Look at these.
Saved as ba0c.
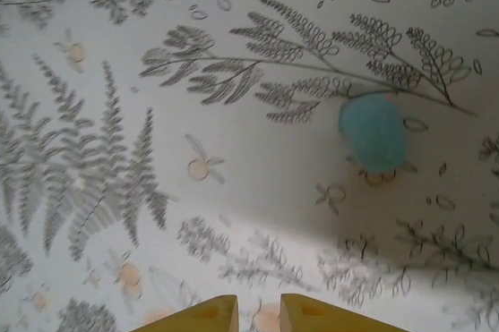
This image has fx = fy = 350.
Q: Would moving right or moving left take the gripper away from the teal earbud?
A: left
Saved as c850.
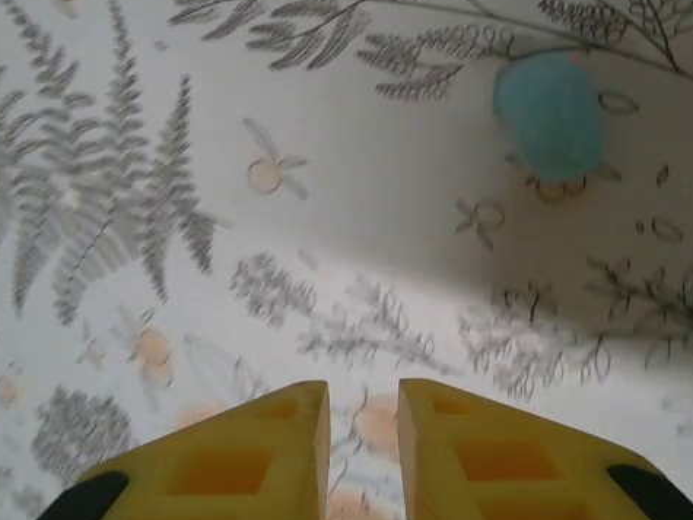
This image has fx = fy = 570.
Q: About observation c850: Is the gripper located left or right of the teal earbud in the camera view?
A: left
